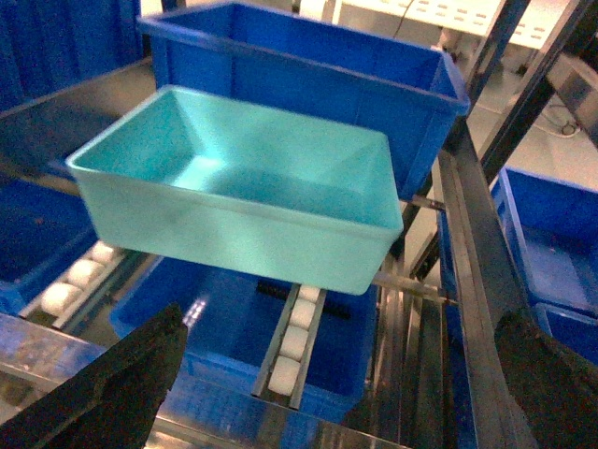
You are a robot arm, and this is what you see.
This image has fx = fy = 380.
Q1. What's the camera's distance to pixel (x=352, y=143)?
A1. 20.9 inches

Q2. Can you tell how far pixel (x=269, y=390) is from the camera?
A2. 13.0 inches

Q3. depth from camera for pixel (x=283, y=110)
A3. 20.6 inches

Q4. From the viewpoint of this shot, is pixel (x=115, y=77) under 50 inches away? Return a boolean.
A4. true

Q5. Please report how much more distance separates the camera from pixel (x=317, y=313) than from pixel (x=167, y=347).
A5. 12.3 inches

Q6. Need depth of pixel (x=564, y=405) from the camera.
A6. 3.0 inches

